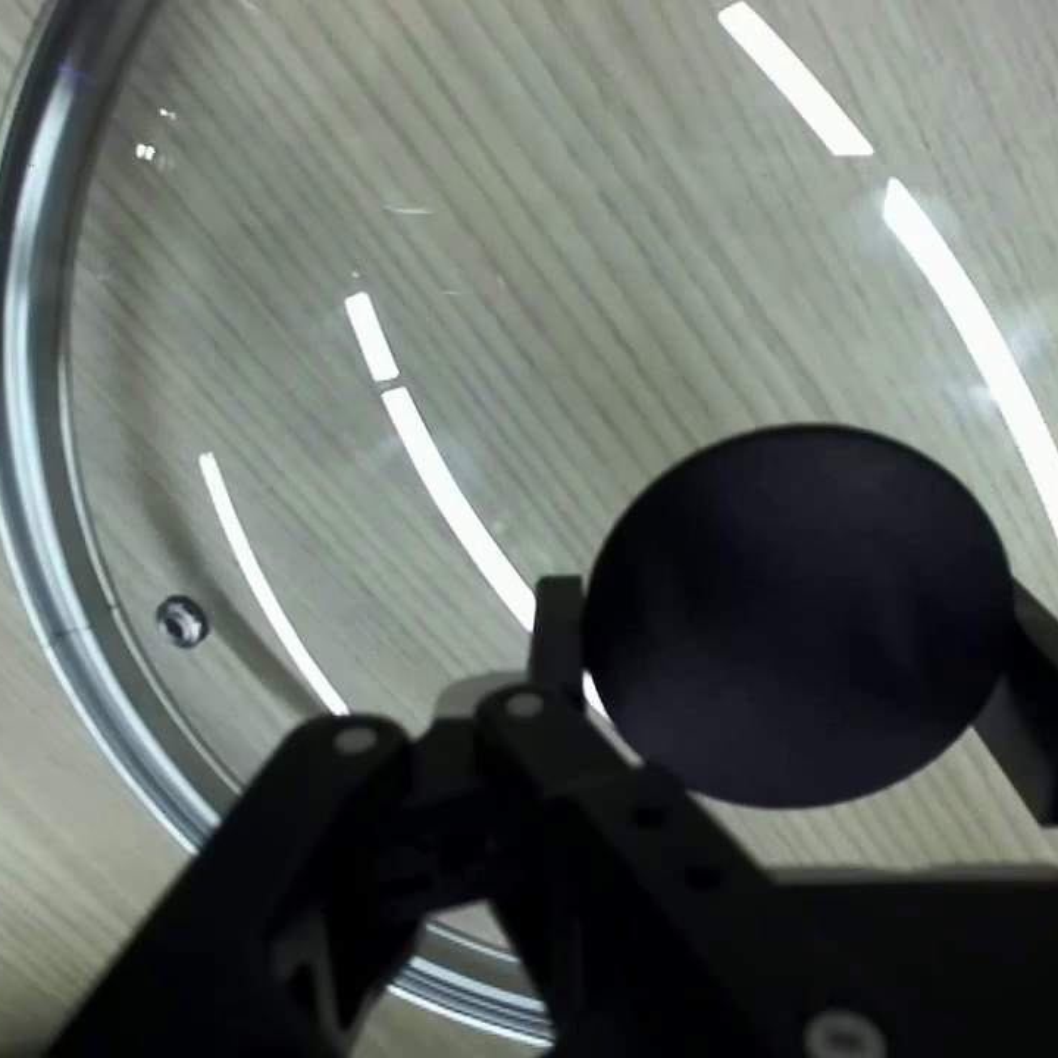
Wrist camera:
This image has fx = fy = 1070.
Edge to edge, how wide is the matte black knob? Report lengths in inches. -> 2.3 inches or so.
